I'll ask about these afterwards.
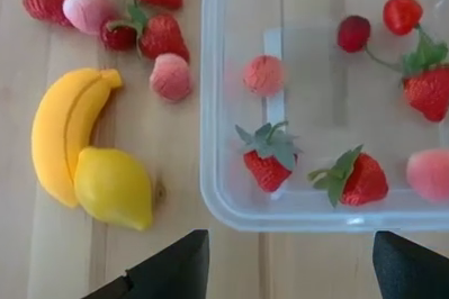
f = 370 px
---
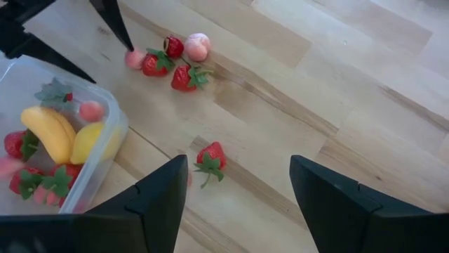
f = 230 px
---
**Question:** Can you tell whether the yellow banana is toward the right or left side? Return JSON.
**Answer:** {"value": "left"}

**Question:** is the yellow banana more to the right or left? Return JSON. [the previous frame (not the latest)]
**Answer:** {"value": "left"}

